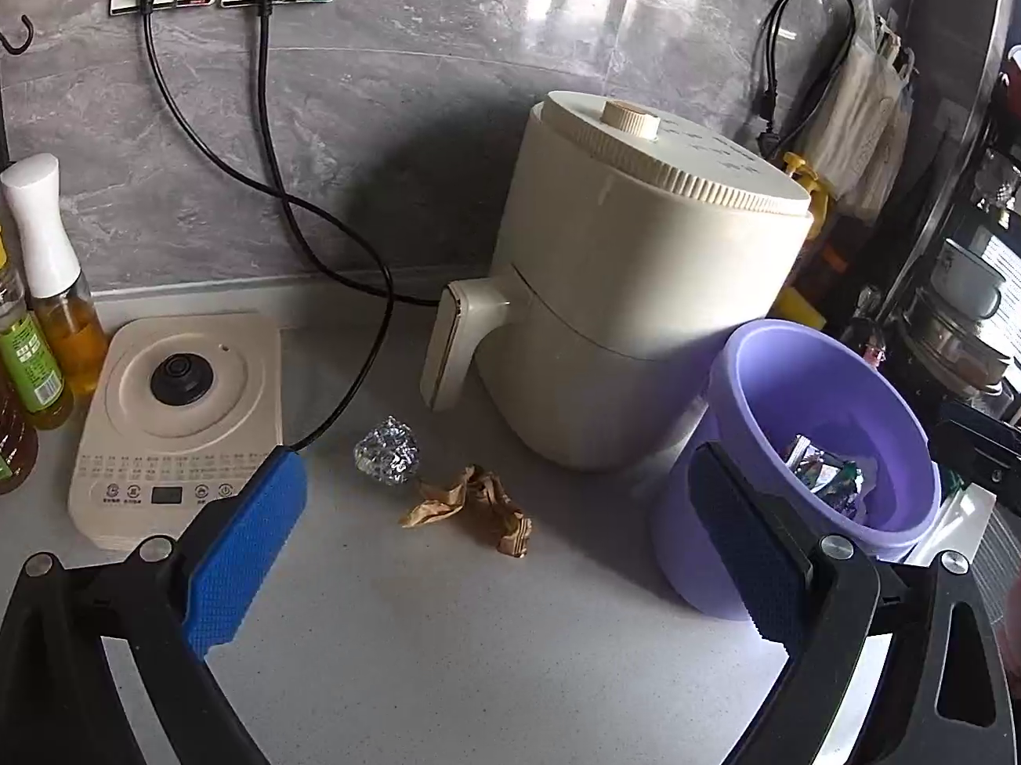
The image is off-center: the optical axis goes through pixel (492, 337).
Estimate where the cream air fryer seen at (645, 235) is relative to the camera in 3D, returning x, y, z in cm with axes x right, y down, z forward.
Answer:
(8.3, -4.4, 25.3)
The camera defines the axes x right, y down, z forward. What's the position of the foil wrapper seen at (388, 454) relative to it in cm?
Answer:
(-7.2, 9.6, 31.5)
